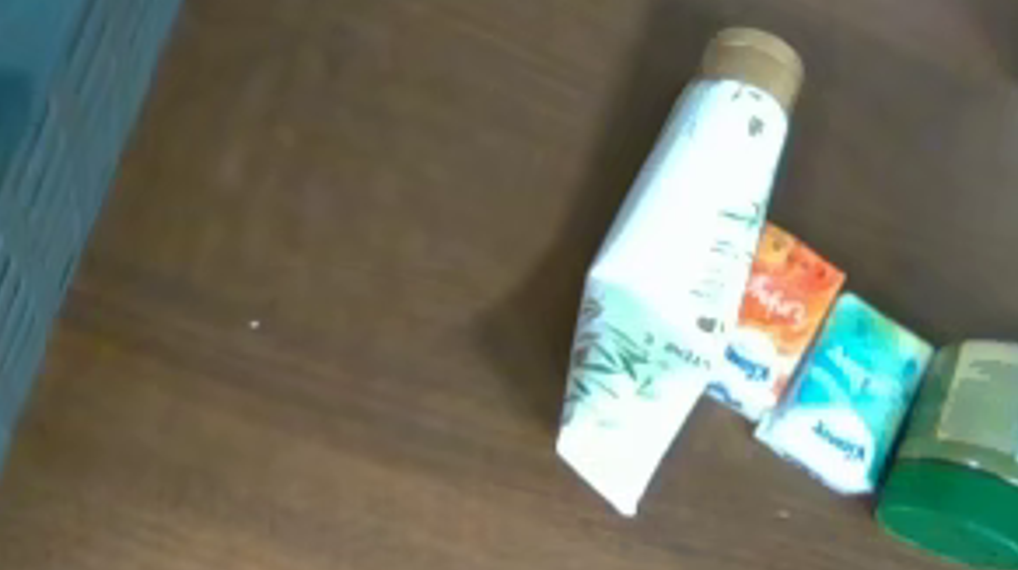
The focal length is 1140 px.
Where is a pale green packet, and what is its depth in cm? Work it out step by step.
Position in the image: (830, 428)
Edges: (808, 470), (896, 327)
Apparent size = √((896 - 808)² + (470 - 327)²) = 168 px
True size ≈ 7.5 cm
Depth = focal length · true size / apparent size = 1140 · 7.5 / 168 = 50.9 cm
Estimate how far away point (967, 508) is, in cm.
46.0
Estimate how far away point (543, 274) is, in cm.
50.0
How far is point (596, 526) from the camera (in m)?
0.491
